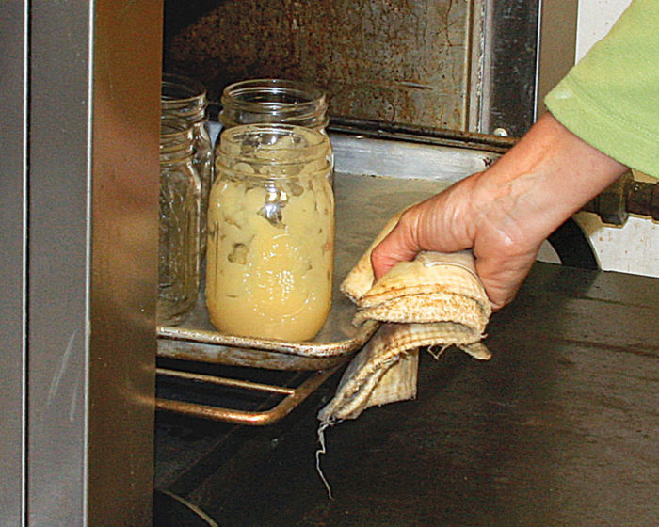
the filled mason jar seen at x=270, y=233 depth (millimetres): 1134
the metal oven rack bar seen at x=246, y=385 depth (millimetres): 1104
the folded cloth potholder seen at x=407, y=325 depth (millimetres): 1119
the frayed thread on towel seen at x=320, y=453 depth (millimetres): 1235
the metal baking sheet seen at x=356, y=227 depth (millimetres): 1433
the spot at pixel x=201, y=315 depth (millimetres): 1194
